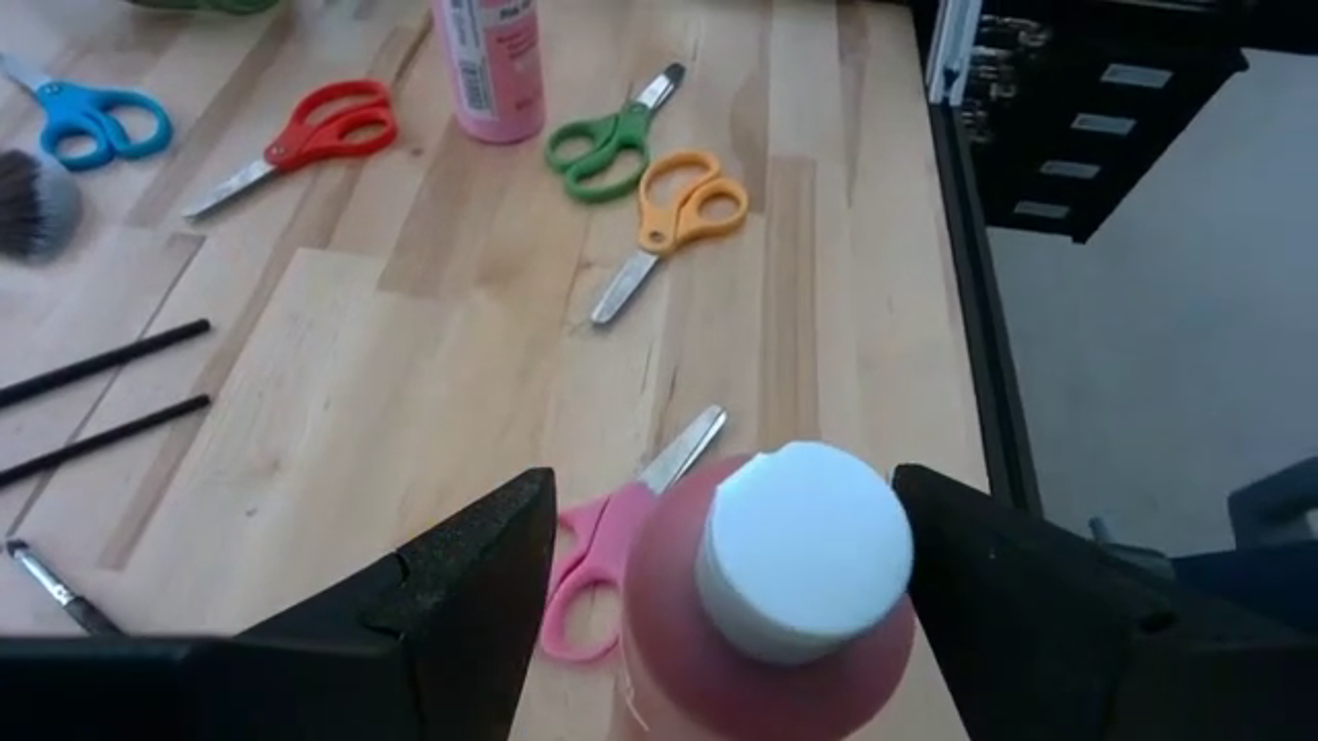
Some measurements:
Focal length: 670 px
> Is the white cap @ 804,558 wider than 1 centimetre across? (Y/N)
Y
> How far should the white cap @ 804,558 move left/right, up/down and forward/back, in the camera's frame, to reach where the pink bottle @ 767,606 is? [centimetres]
left: 0.5 centimetres; down: 0.5 centimetres; back: 0.3 centimetres
